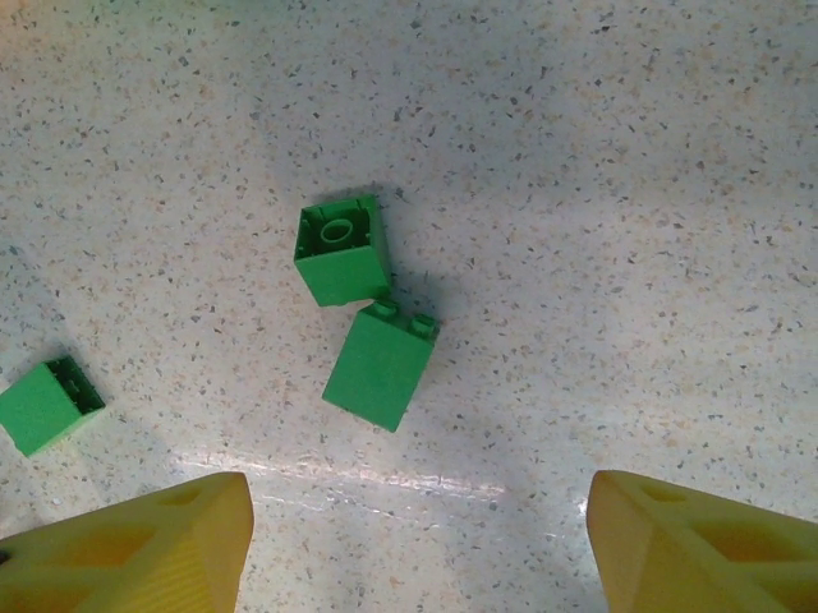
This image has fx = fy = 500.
Q: Would the small bright green one-stud brick near column 53, row 399 be in the half of this photo touching the neighbouring image if the neighbour went on the right? Answer in JSON.
A: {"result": "no"}
Q: From the camera's view, which side of the small bright green one-stud brick near column 53, row 399 should I push, right or left, to slide it away from the green lego near column 387, row 348? Answer in JSON.
A: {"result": "right"}
